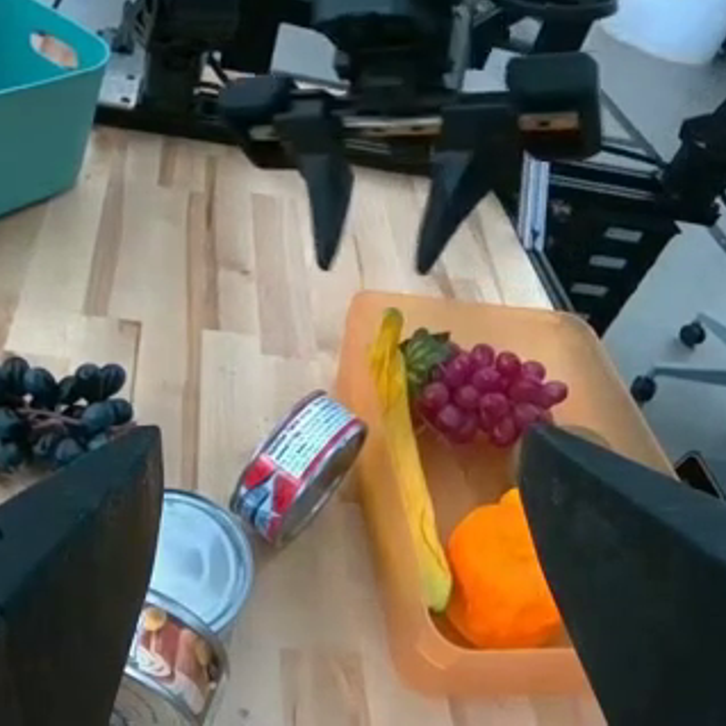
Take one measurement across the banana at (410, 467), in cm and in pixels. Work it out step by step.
Actual size ≈ 17.3 cm
Edge pixels: (382, 320), (438, 611)
Size in the image = √((438 − 382)² + (611 − 320)²) = 296 px
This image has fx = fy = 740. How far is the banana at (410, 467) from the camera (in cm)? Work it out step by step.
Depth = focal length × actual size ÷ size in the image = 740 × 17.3 ÷ 296 = 43.2 cm
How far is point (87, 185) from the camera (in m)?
0.650
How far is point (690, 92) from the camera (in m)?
3.986
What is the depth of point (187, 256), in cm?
60.8
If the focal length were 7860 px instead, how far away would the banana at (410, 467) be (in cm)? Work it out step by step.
Depth = focal length × actual size ÷ size in the image = 7860 × 17.3 ÷ 296 = 459.4 cm
